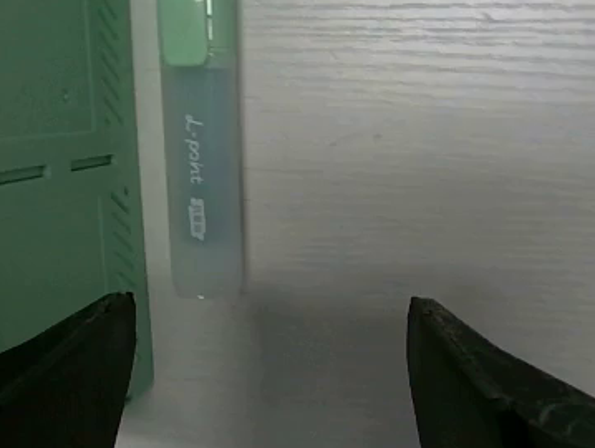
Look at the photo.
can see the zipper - No.
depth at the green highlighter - 7.7 inches.
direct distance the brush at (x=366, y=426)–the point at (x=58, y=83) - Not in this picture.
